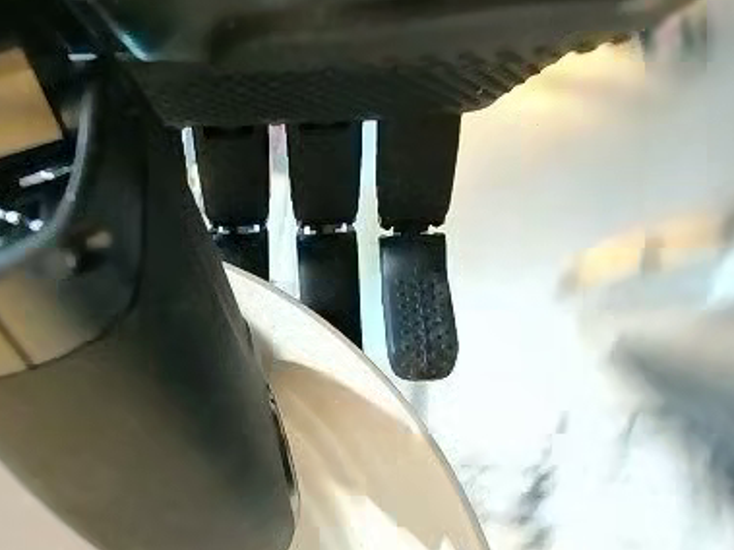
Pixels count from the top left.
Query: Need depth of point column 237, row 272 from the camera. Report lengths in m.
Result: 0.110 m
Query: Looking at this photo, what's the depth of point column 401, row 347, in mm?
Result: 133 mm
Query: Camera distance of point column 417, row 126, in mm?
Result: 125 mm
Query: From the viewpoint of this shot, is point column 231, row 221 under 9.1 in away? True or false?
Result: True
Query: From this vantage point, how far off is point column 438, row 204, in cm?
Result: 13.6 cm
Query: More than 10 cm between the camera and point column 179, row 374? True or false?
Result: False
